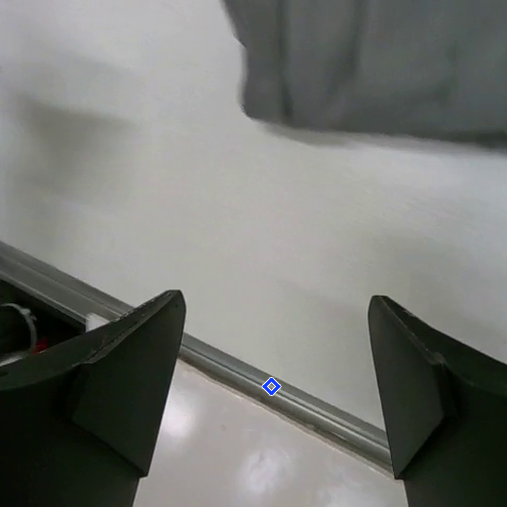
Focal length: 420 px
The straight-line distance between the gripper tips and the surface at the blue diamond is 25.5 cm.
